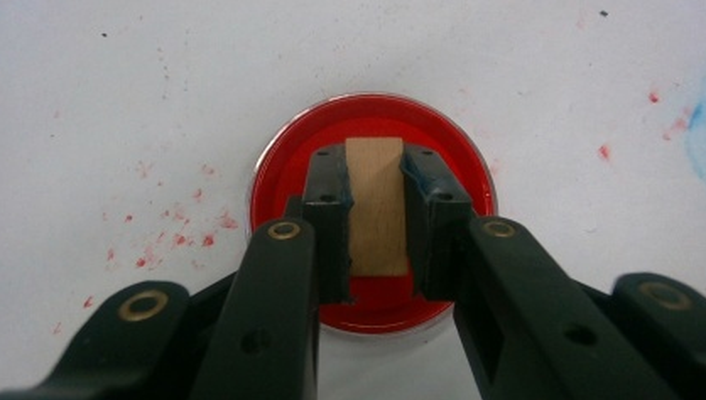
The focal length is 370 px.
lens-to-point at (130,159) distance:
13.4 centimeters
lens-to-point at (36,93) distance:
14.0 centimeters
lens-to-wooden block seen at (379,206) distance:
9.9 centimeters
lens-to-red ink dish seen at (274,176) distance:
11.8 centimeters
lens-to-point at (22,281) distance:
12.6 centimeters
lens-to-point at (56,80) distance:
14.1 centimeters
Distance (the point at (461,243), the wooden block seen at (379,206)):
2.6 centimeters
